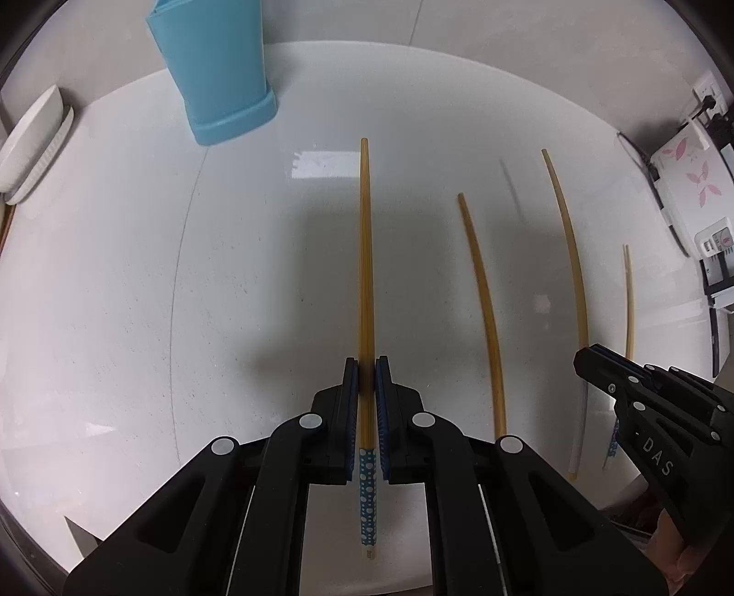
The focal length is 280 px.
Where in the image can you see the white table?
(114, 320)

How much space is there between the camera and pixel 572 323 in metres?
0.18

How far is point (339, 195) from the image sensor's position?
0.18 metres

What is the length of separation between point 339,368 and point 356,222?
93 mm

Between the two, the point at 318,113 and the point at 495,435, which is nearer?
the point at 495,435

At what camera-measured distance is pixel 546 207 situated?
206mm

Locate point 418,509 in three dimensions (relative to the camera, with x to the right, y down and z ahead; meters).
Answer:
(0.034, 0.133, 0.142)

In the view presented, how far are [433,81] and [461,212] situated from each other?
17.5 centimetres

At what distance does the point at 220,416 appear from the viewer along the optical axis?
14.3 cm

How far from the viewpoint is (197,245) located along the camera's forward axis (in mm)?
163

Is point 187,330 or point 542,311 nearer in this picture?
point 187,330

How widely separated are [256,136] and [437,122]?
0.16m

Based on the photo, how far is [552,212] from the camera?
206mm

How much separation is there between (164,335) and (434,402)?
0.18m

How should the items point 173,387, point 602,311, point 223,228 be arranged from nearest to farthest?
1. point 173,387
2. point 223,228
3. point 602,311

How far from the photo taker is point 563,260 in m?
0.20

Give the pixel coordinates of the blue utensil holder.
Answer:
(215, 68)

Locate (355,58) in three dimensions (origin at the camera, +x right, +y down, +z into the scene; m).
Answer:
(-0.010, -0.269, 0.226)

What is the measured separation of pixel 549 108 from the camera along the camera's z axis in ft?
0.84
